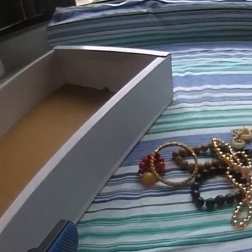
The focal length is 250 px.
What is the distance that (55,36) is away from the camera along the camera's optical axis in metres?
0.76

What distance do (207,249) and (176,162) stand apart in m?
0.14

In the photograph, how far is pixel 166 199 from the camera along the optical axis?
0.31 meters

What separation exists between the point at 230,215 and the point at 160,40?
580 mm

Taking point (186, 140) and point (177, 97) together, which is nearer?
point (186, 140)

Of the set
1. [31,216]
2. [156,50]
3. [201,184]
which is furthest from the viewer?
[156,50]

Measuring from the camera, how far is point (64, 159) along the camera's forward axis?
0.27 metres

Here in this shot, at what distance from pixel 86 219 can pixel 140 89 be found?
0.20 metres

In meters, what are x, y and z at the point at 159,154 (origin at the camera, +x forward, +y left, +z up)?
(0.376, -0.052, -0.043)

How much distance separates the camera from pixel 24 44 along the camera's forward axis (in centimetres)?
80.0

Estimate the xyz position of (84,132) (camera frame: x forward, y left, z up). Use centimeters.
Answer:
(29.3, 5.0, -0.7)

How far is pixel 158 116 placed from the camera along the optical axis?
0.44m

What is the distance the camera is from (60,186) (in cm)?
27.2

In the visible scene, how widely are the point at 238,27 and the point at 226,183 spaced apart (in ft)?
1.84

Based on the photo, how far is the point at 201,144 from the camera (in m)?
0.38

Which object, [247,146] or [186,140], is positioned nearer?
[247,146]

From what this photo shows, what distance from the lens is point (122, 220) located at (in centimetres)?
30.0
